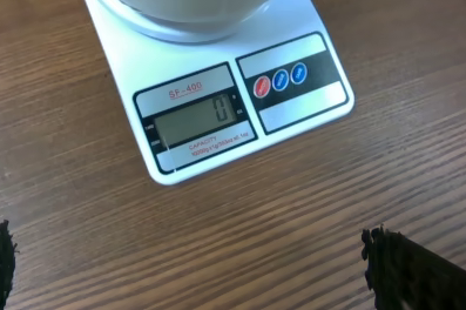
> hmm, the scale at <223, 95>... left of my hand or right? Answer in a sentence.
The scale at <223, 95> is positioned to the gripper's right.
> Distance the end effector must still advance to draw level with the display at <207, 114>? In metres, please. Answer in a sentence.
Only counting the approach direction, the display at <207, 114> is forward of the fingertip plane by 0.152 metres.
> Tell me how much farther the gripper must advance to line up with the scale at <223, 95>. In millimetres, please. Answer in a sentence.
Measured along the approach axis, the fingertips are short of the scale at <223, 95> by 161 millimetres.
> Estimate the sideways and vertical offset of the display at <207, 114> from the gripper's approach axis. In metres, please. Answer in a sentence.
To center the display at <207, 114> on the tool axis, the gripper moves 0.005 metres to the right and 0.037 metres down.
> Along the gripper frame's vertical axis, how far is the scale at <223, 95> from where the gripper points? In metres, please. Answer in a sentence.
The up/down offset of the scale at <223, 95> from the tool axis, in the gripper's frame, is 0.028 metres down.
